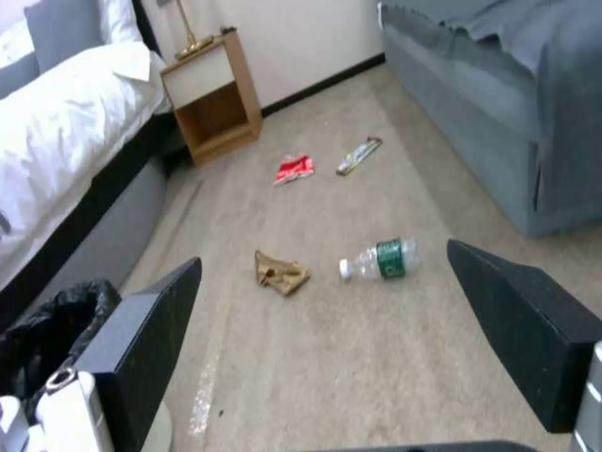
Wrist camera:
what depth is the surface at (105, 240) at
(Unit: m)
1.13 m
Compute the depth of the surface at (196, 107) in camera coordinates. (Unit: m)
1.97 m
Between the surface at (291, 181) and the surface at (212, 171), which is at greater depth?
the surface at (212, 171)
